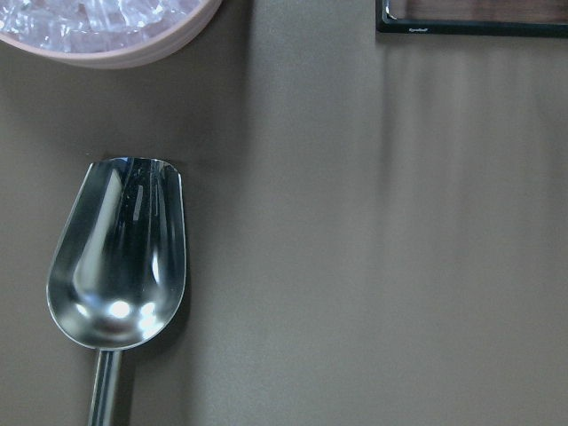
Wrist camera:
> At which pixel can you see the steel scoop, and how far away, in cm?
120,257, 30 cm
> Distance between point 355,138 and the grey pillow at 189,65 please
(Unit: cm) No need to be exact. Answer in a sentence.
There isn't a grey pillow in this view.
